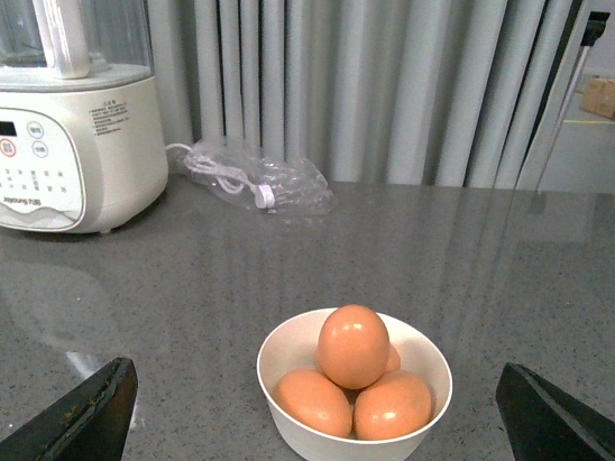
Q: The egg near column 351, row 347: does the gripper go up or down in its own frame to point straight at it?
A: The gripper should go down.
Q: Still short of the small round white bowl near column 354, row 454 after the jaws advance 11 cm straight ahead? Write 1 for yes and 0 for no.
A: 0
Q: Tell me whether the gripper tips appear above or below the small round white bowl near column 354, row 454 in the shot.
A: The gripper tips appear above the small round white bowl near column 354, row 454 in the shot.
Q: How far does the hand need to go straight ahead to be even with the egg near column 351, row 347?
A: 12.1 cm or so.
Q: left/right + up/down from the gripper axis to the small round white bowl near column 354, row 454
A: Shift 3.5 cm right and 13.2 cm down.
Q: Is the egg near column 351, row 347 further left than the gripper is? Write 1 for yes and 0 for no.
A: 0
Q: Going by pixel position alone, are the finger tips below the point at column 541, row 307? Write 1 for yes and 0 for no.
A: 1.
